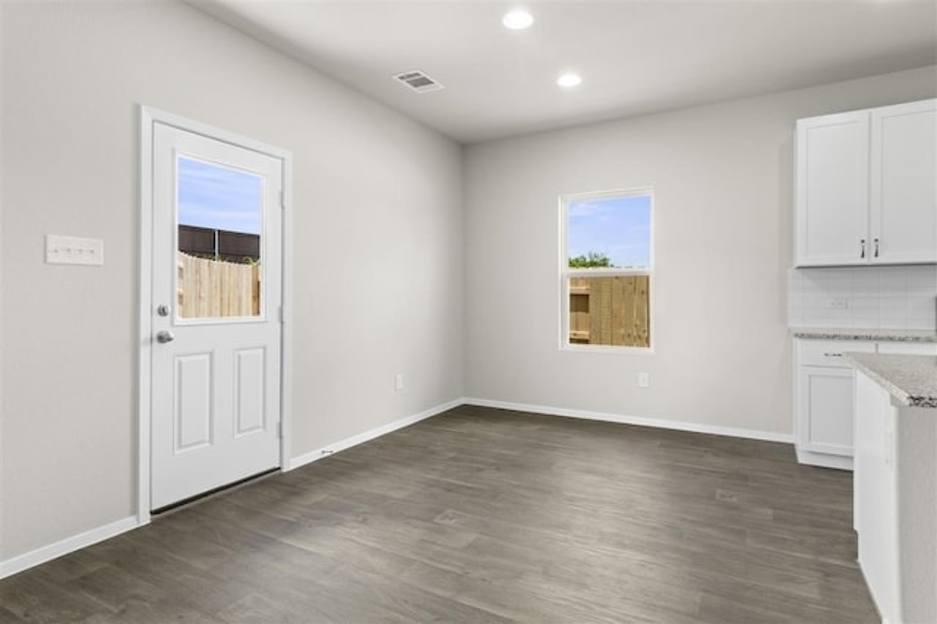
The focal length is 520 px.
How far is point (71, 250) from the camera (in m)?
2.391
